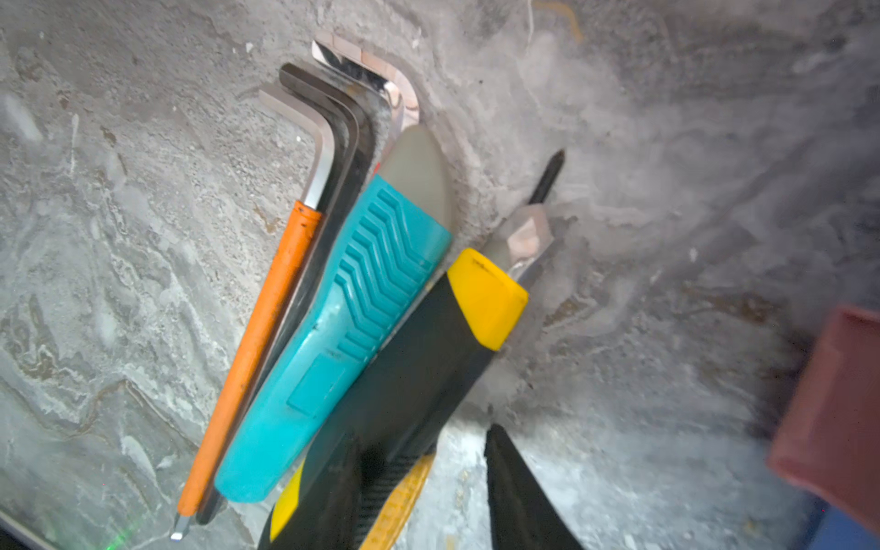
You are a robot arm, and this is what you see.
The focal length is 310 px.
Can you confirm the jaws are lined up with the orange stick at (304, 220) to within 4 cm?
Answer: no
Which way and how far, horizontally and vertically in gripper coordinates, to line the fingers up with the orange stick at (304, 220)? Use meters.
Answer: It's 0.042 m left and 0.050 m up in the gripper's frame.
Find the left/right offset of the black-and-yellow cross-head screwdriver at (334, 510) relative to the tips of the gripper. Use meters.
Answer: 0.017 m left, approximately.
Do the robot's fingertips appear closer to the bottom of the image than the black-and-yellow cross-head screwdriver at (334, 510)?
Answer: No.
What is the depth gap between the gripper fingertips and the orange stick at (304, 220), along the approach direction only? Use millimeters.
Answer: 52 mm ahead.
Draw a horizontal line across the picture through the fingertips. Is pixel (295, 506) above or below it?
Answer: Pixel (295, 506) appears below the fingertips in the picture.
